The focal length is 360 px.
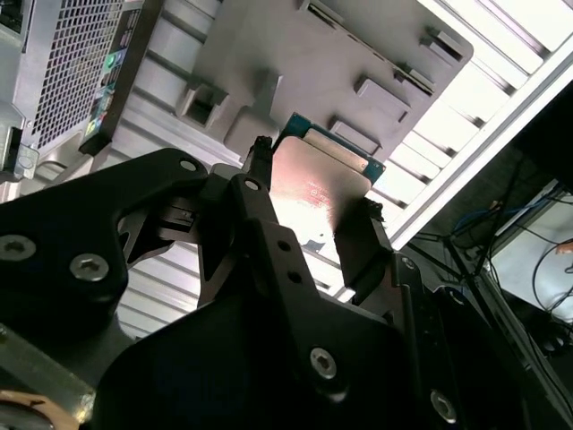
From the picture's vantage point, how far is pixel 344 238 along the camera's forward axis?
15.1cm

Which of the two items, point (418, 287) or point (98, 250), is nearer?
point (98, 250)

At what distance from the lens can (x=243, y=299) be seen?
0.077 m

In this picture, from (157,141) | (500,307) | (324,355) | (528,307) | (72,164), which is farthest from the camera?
(528,307)

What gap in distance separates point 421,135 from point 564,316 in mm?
1671

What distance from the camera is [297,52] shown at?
1.079 ft

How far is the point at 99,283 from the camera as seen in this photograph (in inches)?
2.46

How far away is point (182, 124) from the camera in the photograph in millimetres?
377

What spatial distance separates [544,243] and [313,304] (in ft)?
5.154

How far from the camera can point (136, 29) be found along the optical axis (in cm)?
31.2

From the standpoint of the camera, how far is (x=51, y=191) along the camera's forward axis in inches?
2.96

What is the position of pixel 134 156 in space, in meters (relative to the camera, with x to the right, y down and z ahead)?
(-0.169, -0.064, 0.400)

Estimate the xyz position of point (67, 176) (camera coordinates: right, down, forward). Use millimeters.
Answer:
(-188, -32, 304)

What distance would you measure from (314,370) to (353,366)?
0.011 metres

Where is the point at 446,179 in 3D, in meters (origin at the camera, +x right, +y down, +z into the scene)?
(0.183, -0.038, 0.403)

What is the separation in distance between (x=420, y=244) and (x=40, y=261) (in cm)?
145.3

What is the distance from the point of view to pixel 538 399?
0.271 ft

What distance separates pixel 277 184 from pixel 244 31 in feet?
0.787

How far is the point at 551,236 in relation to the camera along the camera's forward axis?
1.291 meters

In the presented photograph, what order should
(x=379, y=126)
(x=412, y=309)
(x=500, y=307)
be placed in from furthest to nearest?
(x=500, y=307)
(x=379, y=126)
(x=412, y=309)

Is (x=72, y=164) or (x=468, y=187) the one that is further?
(x=468, y=187)

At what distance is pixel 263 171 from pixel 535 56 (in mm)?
346

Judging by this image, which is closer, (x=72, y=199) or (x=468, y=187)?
(x=72, y=199)
